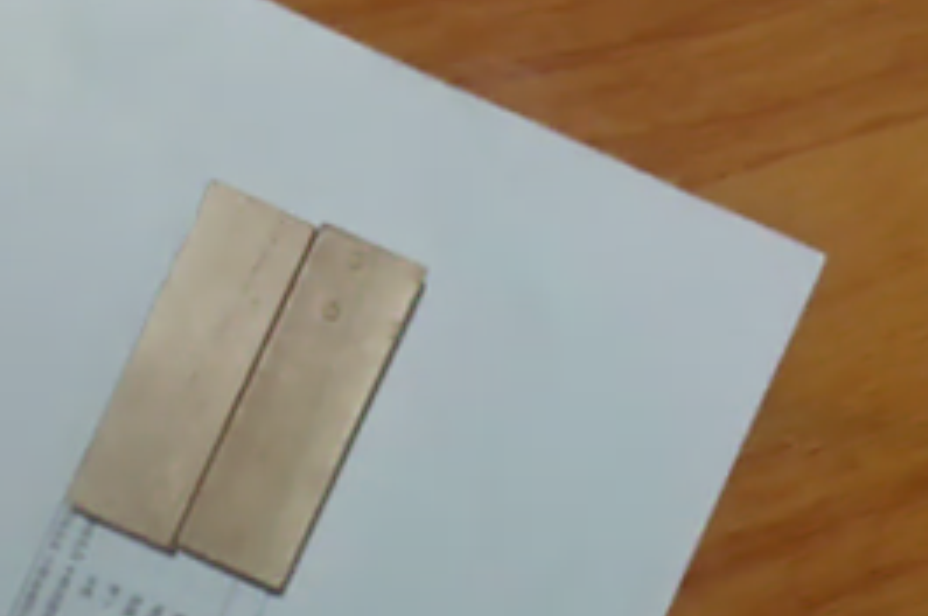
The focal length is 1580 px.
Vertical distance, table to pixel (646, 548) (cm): 0.0
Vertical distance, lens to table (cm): 34.6
